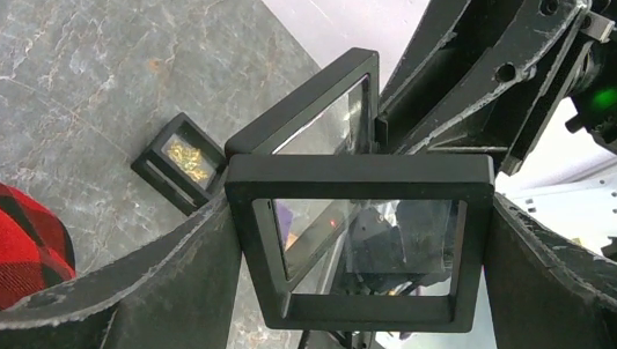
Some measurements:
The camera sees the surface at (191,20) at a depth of 0.569 metres.
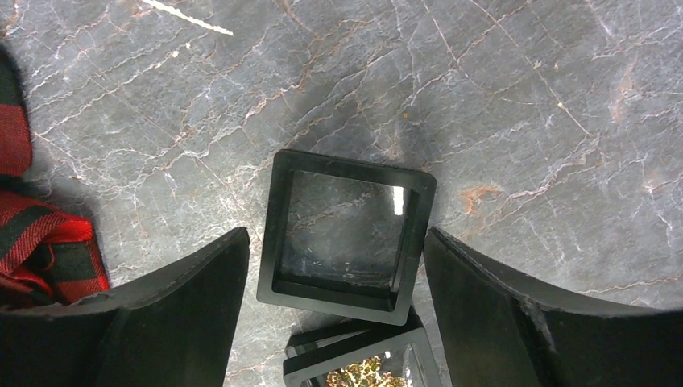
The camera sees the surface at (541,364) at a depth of 0.064 metres.
